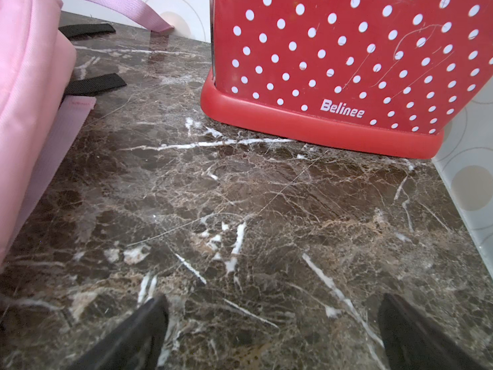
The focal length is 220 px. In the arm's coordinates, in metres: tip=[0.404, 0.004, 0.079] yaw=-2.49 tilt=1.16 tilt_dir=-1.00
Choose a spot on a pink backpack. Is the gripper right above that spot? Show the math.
Pink backpack: at (17, 129)
Where the gripper would land: (254, 332)
Offset right in the image ≈ -0.148 m
Offset up in the image ≈ 0.078 m
Image right, in the arm's axes = (cos(yaw), sin(yaw)) = (cos(-2.49), sin(-2.49)) = (-0.795, -0.606)
Image up, in the arm's axes = (-sin(yaw), cos(yaw)) = (0.606, -0.795)
Move = offset right × image right + offset up × image up = -0.148 × (-0.795, -0.606) + 0.078 × (0.606, -0.795) = (0.165, 0.028) m
New position = tip + move = (0.404, 0.004) + (0.165, 0.028) = (0.569, 0.032) m
Length of the move = √(0.165² + 0.028²) = 0.167 m
Lined up (within 0.02 m)? 0.167 ≥ 0.02, so no
